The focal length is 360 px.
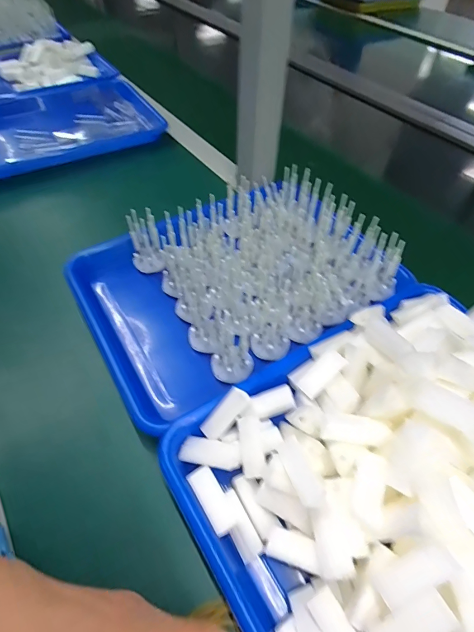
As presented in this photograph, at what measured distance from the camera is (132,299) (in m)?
0.420

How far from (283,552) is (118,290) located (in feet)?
1.045

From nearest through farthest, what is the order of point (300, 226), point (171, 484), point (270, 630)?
point (270, 630), point (171, 484), point (300, 226)

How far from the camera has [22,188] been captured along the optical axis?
57.5 centimetres

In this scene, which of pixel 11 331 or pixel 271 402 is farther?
pixel 11 331

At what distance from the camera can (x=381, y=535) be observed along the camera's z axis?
223mm

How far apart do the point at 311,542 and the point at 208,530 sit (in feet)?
0.257

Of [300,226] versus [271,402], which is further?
[300,226]

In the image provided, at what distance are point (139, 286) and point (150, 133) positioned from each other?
332 millimetres

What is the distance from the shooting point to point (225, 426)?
0.951ft

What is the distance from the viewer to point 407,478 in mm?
225

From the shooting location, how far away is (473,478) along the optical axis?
22.9 cm

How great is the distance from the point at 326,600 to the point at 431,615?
0.058 metres

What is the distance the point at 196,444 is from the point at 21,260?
0.613 meters

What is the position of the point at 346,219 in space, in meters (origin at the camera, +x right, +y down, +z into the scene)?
(0.129, -0.115, 0.427)

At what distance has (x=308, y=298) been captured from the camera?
39.2 centimetres

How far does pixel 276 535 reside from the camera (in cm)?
24.4

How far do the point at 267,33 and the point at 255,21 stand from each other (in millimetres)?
16

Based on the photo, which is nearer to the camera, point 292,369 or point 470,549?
point 470,549

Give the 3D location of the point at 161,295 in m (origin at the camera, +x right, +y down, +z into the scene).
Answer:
(-0.087, -0.024, 0.414)

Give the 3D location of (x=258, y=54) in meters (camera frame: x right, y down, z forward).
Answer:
(0.024, -0.286, 0.395)

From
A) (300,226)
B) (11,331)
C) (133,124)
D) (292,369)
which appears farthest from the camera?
(11,331)

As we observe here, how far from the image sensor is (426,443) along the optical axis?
23.8 cm
